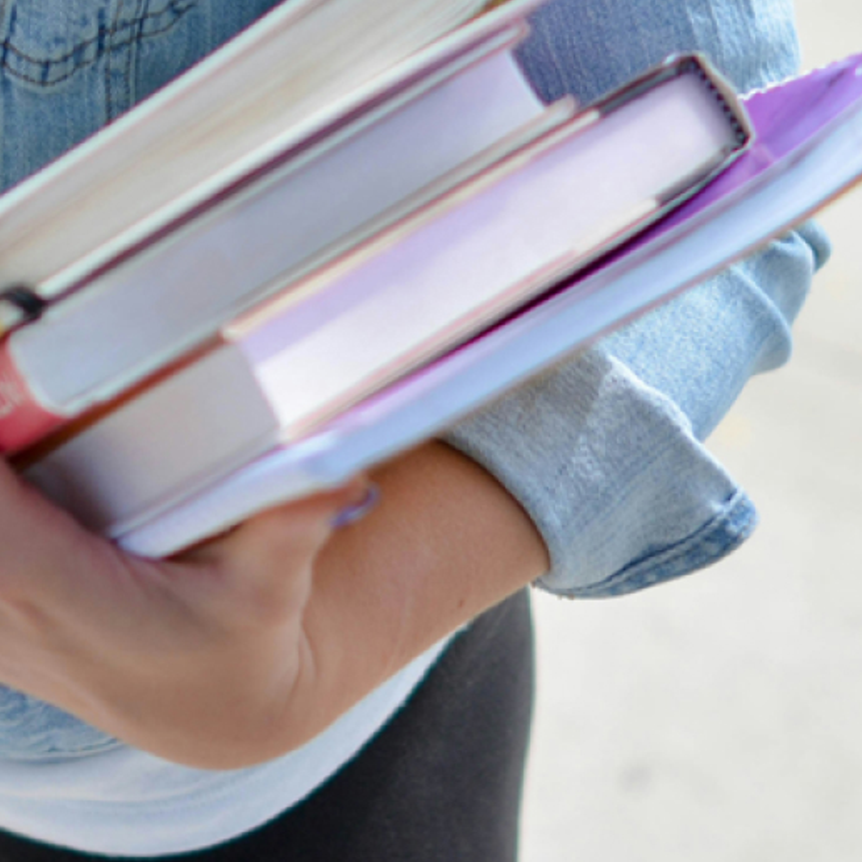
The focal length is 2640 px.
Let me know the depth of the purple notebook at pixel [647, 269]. 63.2 centimeters
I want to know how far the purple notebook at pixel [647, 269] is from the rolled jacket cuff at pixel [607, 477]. 16.6 centimeters
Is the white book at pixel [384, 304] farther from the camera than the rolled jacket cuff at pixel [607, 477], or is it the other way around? the rolled jacket cuff
